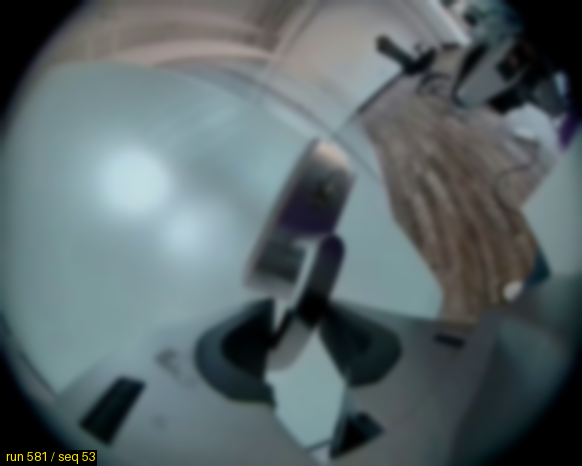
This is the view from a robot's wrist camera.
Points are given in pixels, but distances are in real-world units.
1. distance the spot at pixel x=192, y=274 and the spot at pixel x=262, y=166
About 47.1 centimeters.
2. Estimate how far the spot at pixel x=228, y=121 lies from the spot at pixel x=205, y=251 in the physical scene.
About 61.8 centimeters.
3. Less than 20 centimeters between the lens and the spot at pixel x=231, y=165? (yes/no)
No.
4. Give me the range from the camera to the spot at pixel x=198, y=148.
About 39.9 centimeters.
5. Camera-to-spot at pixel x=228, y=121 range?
About 51.9 centimeters.
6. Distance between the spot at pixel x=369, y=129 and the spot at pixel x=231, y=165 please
About 282.9 centimeters.
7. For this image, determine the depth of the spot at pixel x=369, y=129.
About 202.7 centimeters.
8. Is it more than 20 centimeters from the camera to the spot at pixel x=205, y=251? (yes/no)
Yes.
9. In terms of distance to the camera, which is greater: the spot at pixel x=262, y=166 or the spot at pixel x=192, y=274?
The spot at pixel x=262, y=166.
